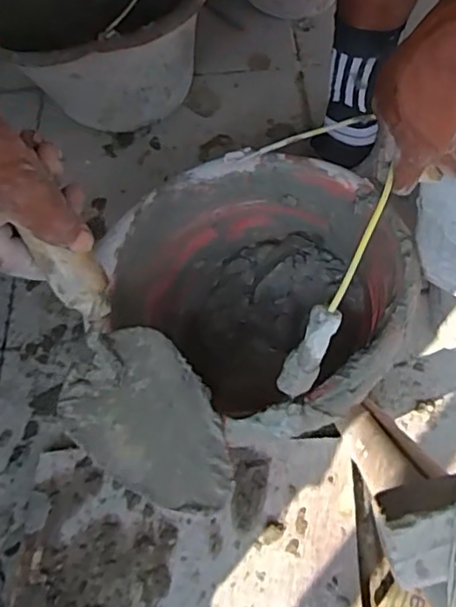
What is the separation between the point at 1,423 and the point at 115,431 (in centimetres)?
32.6

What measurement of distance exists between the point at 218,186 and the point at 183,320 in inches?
6.43

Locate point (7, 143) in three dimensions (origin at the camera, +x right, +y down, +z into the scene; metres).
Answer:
(-0.132, -0.101, 0.361)

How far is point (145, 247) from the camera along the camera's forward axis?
0.600 m

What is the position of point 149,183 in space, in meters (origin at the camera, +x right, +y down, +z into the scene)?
(-0.107, -0.174, 0.810)

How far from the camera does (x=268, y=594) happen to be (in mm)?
632

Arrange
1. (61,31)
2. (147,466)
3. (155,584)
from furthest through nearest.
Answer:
(61,31)
(155,584)
(147,466)

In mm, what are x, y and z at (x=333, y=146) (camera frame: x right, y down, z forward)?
(132, -201, 691)

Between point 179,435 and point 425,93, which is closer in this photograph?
point 425,93

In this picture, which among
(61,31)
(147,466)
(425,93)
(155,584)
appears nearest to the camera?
(425,93)

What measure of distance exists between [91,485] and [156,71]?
0.481m

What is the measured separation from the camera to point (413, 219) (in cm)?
54.0

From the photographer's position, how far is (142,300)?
0.617 metres

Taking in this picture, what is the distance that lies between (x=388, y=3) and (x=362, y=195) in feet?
0.695

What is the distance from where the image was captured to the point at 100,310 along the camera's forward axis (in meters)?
0.430

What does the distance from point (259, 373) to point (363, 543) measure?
195 millimetres

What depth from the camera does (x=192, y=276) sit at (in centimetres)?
69.6

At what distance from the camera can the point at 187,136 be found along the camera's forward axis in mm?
825

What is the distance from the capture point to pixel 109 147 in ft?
2.748

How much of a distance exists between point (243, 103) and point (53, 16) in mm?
288

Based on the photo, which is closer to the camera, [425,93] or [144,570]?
[425,93]

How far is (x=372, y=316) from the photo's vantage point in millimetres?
581

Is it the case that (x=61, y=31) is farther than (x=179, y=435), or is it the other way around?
(x=61, y=31)
